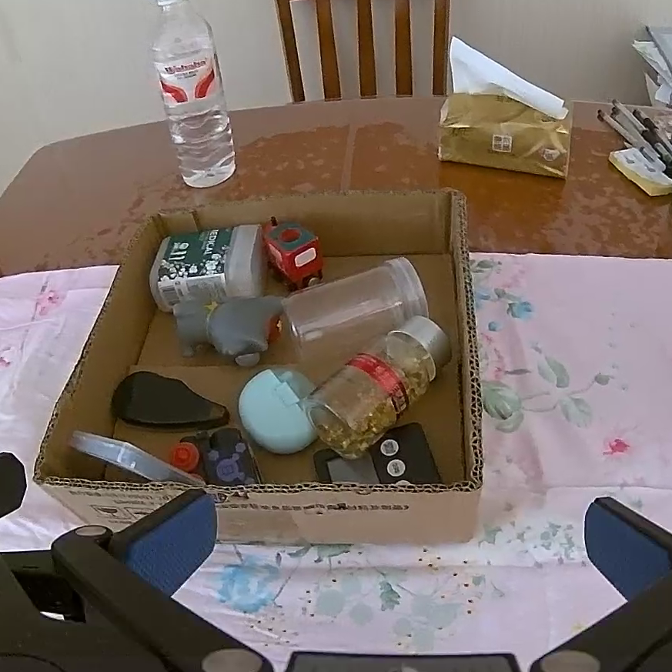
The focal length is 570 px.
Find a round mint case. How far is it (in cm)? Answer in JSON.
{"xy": [276, 412], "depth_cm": 34.2}
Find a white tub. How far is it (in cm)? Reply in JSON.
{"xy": [203, 265], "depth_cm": 39.8}
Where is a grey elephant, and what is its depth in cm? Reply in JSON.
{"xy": [230, 327], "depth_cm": 36.2}
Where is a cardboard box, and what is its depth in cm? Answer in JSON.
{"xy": [261, 516], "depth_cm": 28.8}
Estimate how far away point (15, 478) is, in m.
0.147
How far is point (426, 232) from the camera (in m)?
0.446
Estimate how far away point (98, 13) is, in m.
1.026
